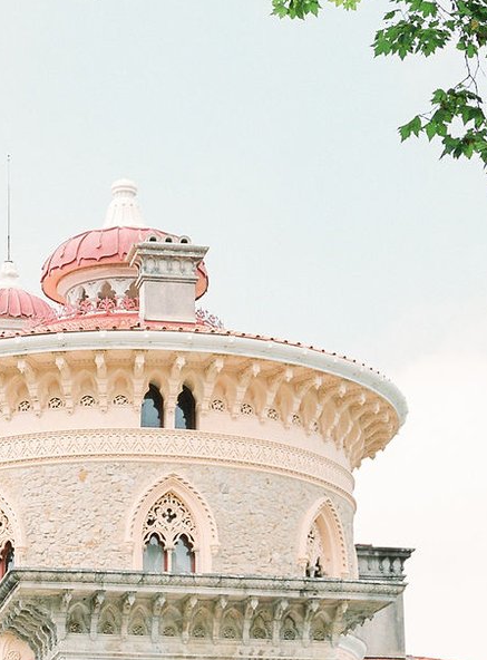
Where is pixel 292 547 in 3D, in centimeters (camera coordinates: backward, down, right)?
(-3048, 409, 91)

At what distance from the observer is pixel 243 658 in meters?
27.5

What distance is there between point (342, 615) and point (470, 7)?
62.5ft

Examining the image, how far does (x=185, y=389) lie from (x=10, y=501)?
3883 mm

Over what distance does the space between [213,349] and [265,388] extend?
1.49m

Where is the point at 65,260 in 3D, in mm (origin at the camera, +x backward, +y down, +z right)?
(-38762, -1683, -4311)

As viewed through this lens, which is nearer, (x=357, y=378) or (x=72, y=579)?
(x=72, y=579)

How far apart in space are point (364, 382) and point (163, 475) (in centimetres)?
467

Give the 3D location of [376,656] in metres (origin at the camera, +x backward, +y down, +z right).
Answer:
(-39.08, 7.82, 3.17)

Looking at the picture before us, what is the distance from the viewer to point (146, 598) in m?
26.8

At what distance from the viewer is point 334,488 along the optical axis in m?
32.1

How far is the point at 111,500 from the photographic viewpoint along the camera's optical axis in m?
29.5

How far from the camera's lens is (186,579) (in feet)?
87.7

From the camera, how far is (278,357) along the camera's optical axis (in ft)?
98.8

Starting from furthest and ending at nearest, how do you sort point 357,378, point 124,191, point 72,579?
1. point 124,191
2. point 357,378
3. point 72,579

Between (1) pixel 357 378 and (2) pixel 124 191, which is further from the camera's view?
(2) pixel 124 191

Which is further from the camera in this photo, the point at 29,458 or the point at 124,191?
the point at 124,191

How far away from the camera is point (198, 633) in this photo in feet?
90.1

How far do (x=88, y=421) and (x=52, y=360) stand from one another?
1.32 meters

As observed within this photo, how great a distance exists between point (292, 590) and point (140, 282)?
7290 millimetres

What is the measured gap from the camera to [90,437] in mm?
29739

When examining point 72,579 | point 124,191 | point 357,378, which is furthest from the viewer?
point 124,191

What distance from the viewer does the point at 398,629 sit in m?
40.4
